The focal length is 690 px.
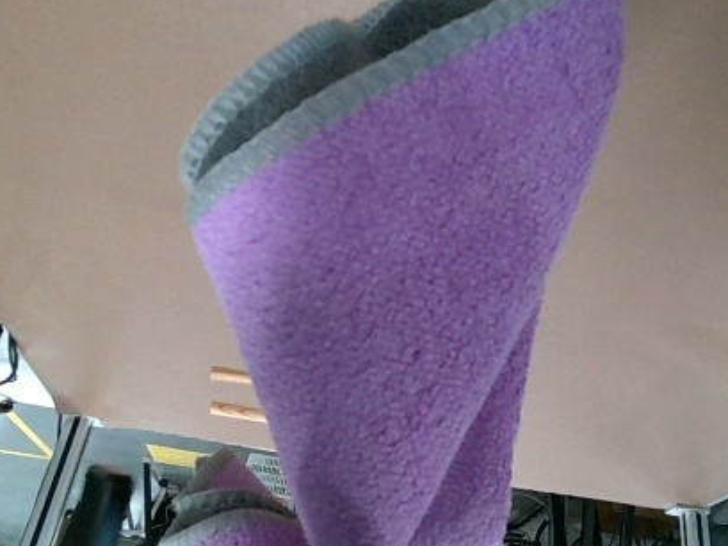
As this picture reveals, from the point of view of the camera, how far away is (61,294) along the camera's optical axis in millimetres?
870

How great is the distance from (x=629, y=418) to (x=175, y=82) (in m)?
0.724

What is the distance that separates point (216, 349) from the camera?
93.2 centimetres

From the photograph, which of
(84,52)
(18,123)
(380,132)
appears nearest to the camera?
(380,132)

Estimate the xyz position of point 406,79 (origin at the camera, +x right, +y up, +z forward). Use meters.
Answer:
(0.007, 0.033, 0.119)

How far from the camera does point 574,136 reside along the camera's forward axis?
0.131 metres

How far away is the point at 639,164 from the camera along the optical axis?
544 mm

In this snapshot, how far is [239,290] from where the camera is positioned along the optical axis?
0.129m

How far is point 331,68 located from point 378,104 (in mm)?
27

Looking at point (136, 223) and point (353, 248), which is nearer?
point (353, 248)

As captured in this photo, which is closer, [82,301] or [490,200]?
[490,200]

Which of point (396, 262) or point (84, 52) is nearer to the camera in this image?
point (396, 262)

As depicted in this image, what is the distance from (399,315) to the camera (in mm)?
127

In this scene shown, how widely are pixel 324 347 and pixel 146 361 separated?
0.930 metres

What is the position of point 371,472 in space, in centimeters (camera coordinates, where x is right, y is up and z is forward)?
(0.1, -3.9, 13.1)

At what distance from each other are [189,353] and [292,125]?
2.873ft

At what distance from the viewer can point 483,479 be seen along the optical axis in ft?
0.524

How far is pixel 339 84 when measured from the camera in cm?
12.0

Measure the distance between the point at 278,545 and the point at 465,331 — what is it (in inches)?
3.16

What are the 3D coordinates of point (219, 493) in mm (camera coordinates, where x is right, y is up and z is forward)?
(-40, -62, 192)

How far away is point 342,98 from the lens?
11.9cm

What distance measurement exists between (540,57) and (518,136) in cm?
1.4

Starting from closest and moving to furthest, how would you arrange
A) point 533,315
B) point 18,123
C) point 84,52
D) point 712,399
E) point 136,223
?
point 533,315 → point 84,52 → point 18,123 → point 136,223 → point 712,399
